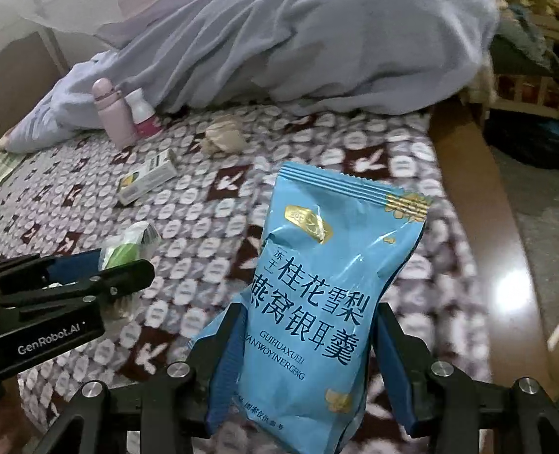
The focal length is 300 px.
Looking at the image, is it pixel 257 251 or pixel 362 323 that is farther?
pixel 257 251

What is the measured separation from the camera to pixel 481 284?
0.184m

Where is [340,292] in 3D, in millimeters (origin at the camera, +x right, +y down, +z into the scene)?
(22, 24, 107)

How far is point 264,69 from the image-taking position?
37.0cm

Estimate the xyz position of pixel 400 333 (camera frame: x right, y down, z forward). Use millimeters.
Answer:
(39, 35, 89)

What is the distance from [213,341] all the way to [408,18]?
0.328 metres

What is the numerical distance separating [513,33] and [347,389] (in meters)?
0.468

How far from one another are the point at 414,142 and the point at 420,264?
0.145 metres

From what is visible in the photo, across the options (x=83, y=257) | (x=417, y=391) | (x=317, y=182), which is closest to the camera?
(x=417, y=391)

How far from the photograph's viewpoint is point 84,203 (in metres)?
0.479

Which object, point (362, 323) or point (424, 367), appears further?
point (362, 323)

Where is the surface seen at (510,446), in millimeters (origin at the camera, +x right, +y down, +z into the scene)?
(55, 53, 42)

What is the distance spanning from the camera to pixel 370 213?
11.9 centimetres

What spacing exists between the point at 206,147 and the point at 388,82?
0.258 metres

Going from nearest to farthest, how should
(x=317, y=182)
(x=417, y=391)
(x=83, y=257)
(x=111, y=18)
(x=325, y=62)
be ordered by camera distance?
(x=417, y=391)
(x=317, y=182)
(x=83, y=257)
(x=325, y=62)
(x=111, y=18)

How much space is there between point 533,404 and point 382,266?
7.2 centimetres

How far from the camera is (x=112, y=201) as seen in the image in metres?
0.455

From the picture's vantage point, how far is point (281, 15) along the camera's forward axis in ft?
0.948

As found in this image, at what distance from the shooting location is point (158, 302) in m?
0.268

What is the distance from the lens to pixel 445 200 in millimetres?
234

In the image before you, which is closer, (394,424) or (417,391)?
(417,391)

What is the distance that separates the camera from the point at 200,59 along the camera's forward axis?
407 millimetres

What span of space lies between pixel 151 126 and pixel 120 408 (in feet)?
1.907
